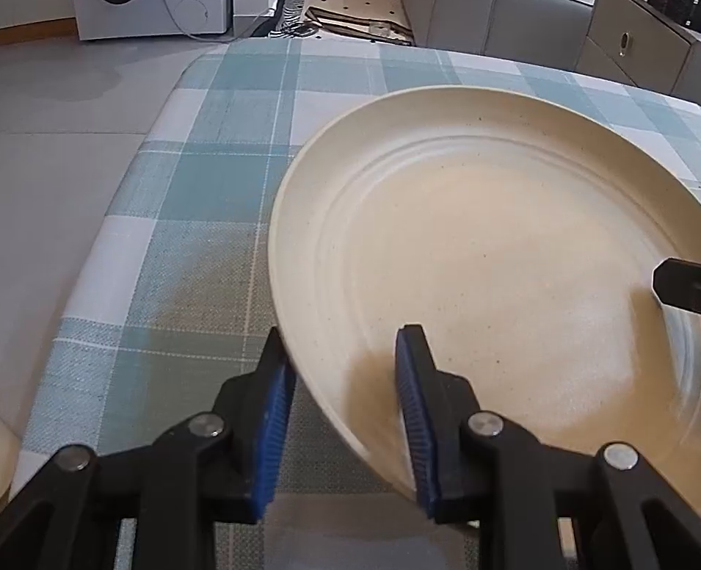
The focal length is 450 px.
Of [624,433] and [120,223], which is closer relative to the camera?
[624,433]

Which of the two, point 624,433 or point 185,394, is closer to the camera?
point 624,433

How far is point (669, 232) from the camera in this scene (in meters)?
0.175

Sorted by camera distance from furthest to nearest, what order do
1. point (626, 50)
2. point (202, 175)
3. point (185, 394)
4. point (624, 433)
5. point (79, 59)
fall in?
point (79, 59)
point (626, 50)
point (202, 175)
point (185, 394)
point (624, 433)

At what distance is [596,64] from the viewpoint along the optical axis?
94.3cm

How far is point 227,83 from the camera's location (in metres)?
0.343

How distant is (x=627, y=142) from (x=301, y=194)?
0.162m

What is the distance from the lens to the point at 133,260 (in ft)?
0.738

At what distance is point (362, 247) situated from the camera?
0.529 feet

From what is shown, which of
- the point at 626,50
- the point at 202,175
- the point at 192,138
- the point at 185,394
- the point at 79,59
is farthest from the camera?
the point at 79,59

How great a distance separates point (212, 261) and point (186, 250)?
17 mm

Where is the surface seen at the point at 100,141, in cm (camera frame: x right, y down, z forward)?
(-65.5, -35.5, 100.1)

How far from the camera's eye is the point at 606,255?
0.567 ft

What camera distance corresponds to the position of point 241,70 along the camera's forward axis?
0.358m

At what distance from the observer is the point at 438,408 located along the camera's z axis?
0.294 feet

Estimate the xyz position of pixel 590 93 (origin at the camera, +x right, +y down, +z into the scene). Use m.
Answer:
(0.263, -0.198, 0.405)

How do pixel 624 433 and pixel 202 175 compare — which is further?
pixel 202 175

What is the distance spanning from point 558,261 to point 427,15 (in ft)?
4.301

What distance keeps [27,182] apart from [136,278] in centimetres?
99.1

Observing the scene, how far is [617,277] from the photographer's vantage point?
16.6cm

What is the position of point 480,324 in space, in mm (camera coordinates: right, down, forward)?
(44, 14, 150)

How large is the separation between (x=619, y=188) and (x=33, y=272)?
945mm

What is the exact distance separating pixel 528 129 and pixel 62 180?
1.066m
